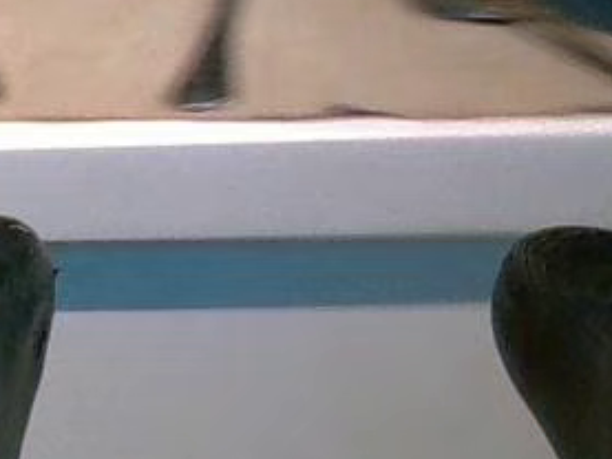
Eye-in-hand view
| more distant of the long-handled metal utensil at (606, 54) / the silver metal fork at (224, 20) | silver metal fork |
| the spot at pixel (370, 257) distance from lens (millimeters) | 290 |
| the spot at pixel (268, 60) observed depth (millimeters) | 306 |
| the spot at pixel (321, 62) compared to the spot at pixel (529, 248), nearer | spot at pixel (529, 248) |
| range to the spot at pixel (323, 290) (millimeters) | 299 |
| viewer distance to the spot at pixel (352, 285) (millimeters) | 298 |
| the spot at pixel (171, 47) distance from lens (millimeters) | 320 |
